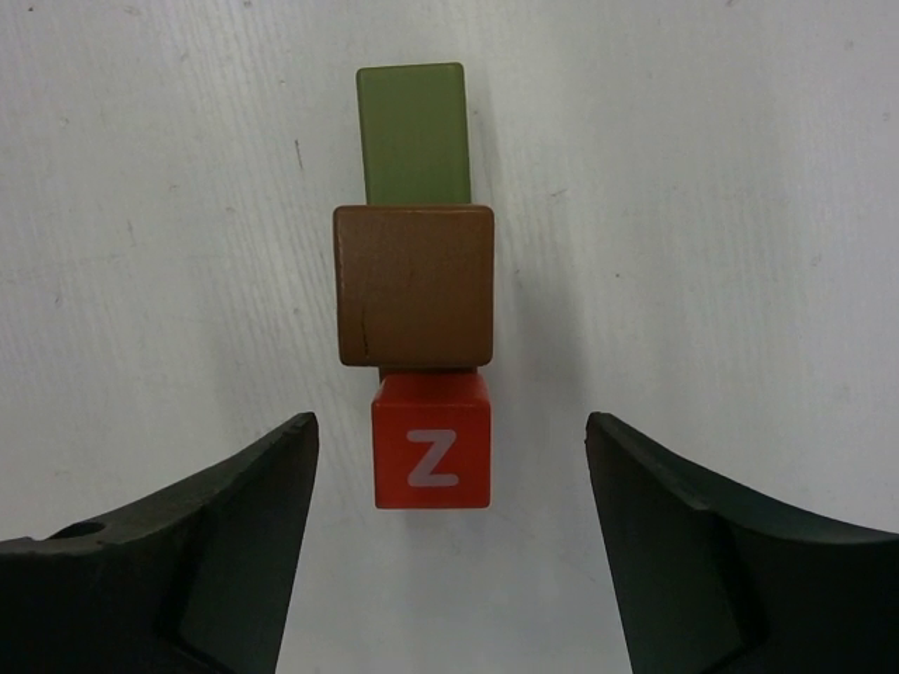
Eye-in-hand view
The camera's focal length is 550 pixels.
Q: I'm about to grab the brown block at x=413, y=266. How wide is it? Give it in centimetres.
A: 2.8 centimetres.
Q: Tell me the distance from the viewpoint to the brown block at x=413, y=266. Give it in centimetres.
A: 10.0 centimetres.
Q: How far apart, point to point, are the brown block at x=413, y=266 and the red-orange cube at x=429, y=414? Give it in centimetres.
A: 4.7 centimetres.
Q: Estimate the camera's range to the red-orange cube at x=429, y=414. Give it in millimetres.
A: 135 millimetres.
